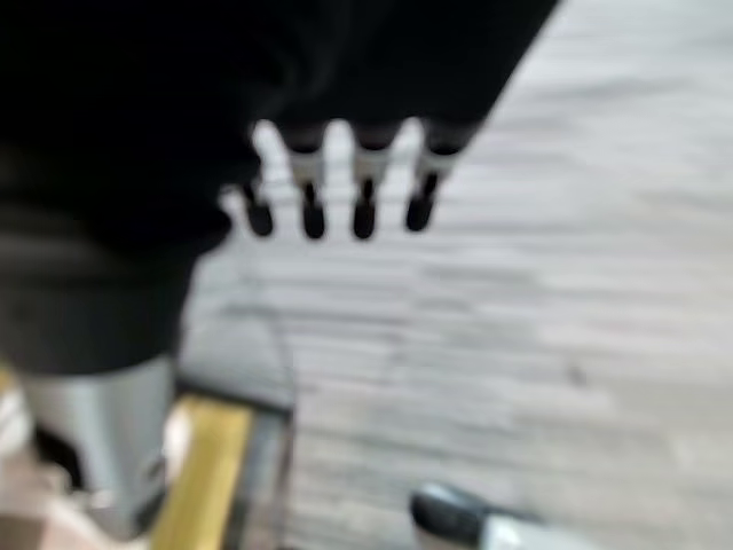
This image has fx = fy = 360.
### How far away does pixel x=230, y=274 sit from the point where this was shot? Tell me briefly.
Around 84.9 cm.

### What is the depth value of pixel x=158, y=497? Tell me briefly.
Somewhere near 14.5 cm.

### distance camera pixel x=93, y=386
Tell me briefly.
Depth: 9.0 cm.

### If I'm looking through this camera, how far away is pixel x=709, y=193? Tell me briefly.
Around 70.9 cm.

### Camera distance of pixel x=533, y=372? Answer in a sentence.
I'd say 61.7 cm.

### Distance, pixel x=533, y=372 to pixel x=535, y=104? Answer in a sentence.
It comes to 69.1 cm.

